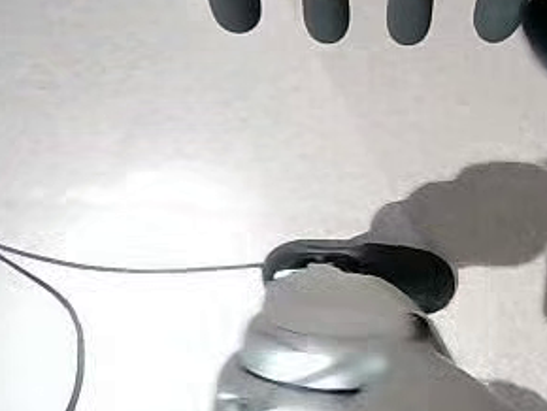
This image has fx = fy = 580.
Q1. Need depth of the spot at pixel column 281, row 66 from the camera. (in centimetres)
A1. 63.9 cm.

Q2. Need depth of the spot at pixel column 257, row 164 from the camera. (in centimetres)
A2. 63.4 cm.

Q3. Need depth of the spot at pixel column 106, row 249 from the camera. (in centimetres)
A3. 65.4 cm.

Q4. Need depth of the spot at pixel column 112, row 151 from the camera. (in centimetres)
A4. 65.7 cm.

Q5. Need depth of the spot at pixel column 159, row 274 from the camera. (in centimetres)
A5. 64.5 cm.

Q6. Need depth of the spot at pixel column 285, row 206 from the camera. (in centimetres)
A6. 62.7 cm.

